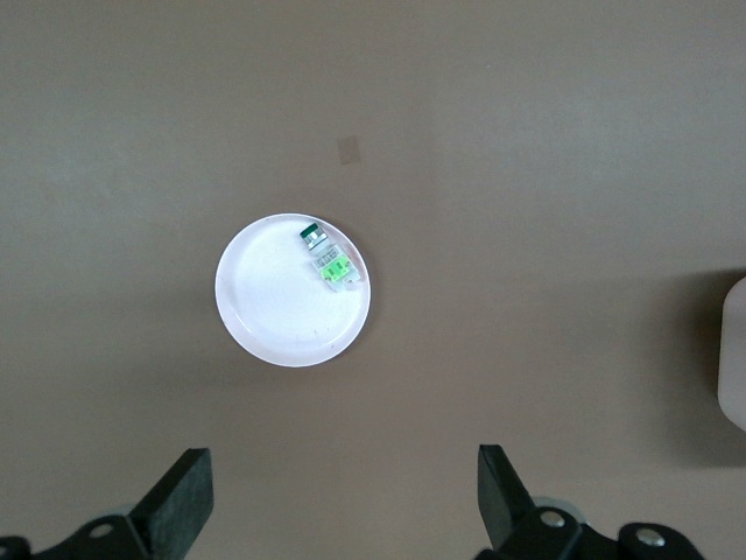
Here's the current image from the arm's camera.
The white plate at (281, 312) has a width of 185 millimetres.
